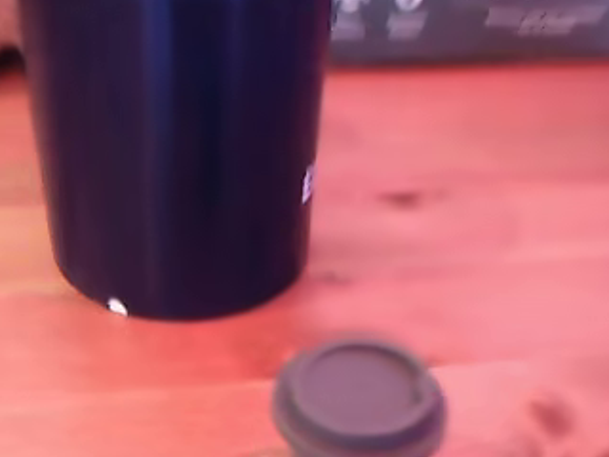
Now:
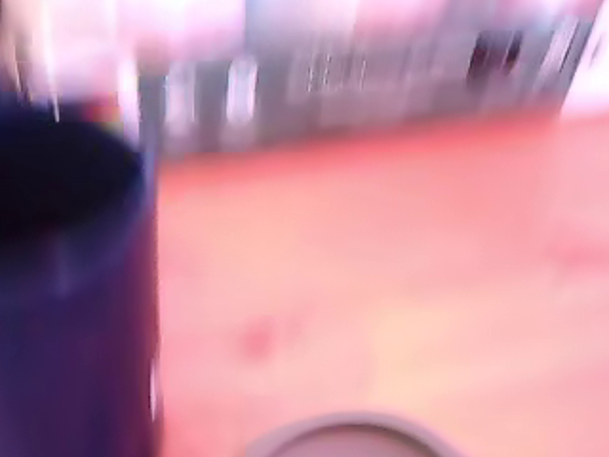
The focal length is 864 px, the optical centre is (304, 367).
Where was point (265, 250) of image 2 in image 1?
[419, 133]
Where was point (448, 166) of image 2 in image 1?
out of view
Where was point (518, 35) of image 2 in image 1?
out of view
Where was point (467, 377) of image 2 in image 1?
out of view
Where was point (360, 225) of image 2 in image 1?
[516, 123]
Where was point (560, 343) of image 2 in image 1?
out of view
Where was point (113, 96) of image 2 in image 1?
out of view
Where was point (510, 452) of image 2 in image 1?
out of view
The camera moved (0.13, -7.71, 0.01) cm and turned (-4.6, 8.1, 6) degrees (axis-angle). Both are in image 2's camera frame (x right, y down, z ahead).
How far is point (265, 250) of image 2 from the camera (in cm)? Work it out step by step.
Match in image 1: (419, 133)
Lens distortion: small
Without the rotation = (419, 133) rotated by (4.6, -8.1, -6) degrees = (269, 54)
Disparity in y = 54 - 250 = -196 px
Pixels from centre = 54 - 367 = -313 px
Depth = (focal length * move down - pixels from centre * move ahead) / disparity = (864 * (-7.71) - (-313) * 0.01) / (-196) = (-6661.44 - (-3.13)) / (-196) = -6658.31 / (-196) = 34.0 cm
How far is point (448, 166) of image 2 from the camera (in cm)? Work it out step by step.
Match in image 1: out of view, so can't triangulate
Depth: about 39.5 cm
